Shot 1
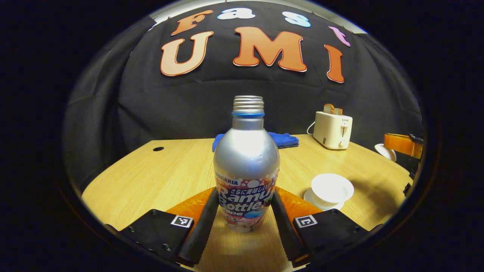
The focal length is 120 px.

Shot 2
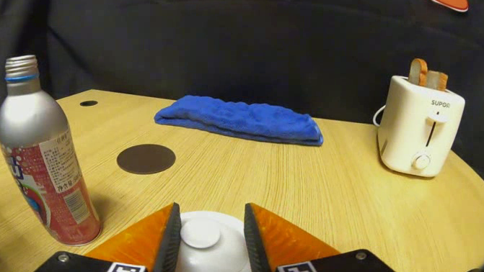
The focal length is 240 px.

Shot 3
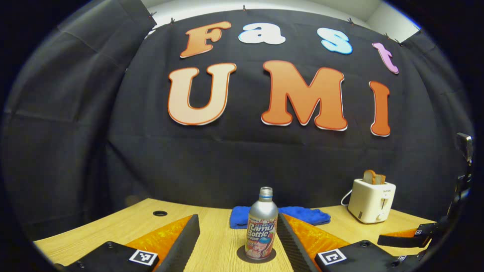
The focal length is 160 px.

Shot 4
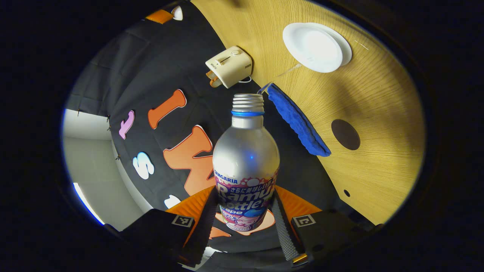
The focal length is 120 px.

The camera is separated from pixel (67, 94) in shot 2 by 78.9 cm.
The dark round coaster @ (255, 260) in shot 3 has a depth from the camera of 22.6 cm.
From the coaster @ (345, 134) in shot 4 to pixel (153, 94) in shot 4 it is 94.6 cm.
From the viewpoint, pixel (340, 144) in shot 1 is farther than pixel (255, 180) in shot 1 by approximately 26.9 cm.
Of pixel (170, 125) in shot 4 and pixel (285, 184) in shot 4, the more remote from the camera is pixel (170, 125) in shot 4.
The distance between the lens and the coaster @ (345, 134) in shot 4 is 22.0 cm.
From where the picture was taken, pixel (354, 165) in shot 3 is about 51.9 cm away.
